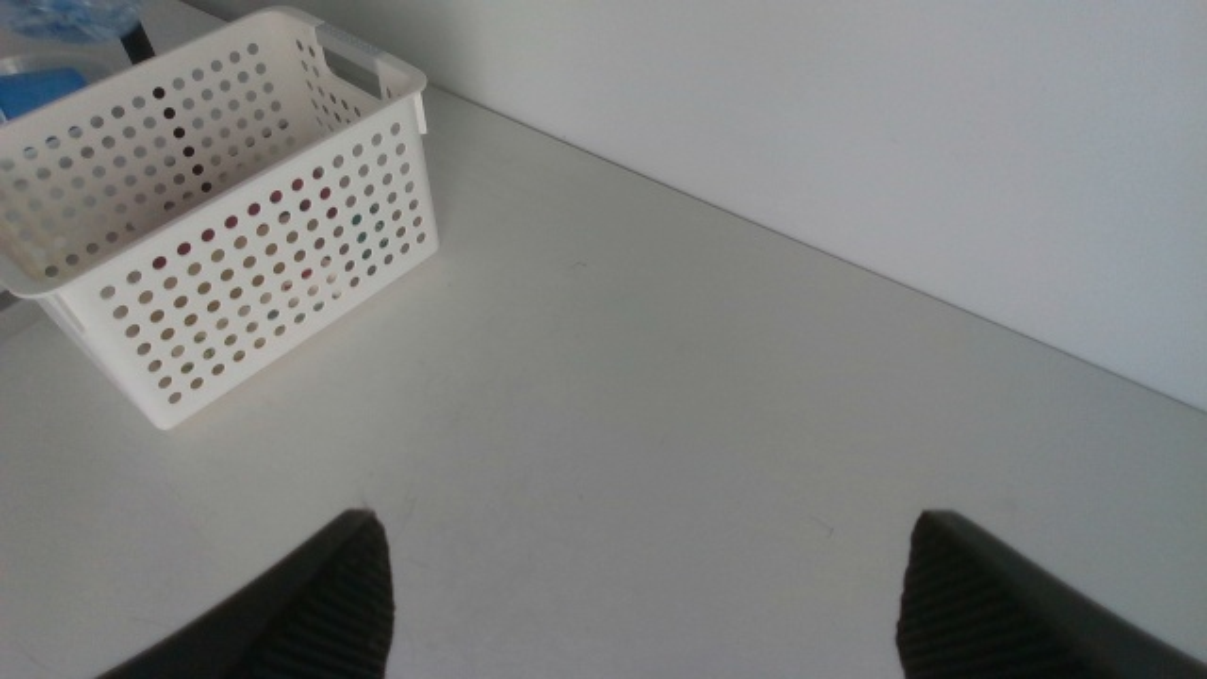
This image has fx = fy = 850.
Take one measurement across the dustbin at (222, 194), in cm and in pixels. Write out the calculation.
Actual size ≈ 21.9 cm
Endpoints: (138, 66), (313, 332)
Size in the image = √((313 - 138)² + (332 - 66)²) = 318 px
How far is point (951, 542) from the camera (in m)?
0.10
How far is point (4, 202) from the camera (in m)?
0.57
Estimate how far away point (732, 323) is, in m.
0.61
